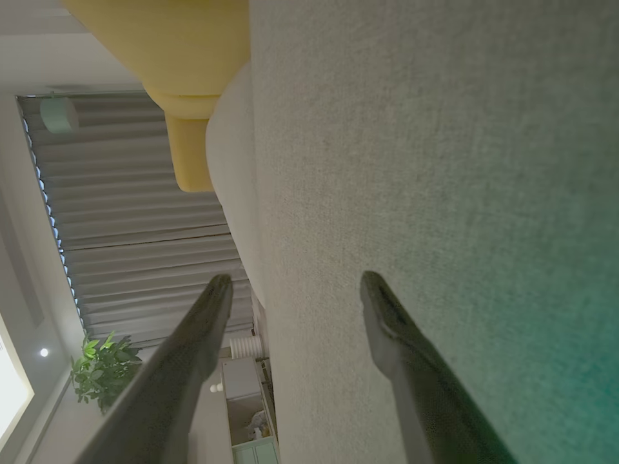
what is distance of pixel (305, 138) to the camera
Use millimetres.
194 millimetres.

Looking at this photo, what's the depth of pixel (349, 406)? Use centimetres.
18.1 centimetres.

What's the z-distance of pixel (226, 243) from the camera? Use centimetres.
376.3 centimetres.

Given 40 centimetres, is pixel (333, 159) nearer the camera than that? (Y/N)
Y.

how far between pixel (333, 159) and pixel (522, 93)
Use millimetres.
91 millimetres.

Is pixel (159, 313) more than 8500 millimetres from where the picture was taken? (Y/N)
N.

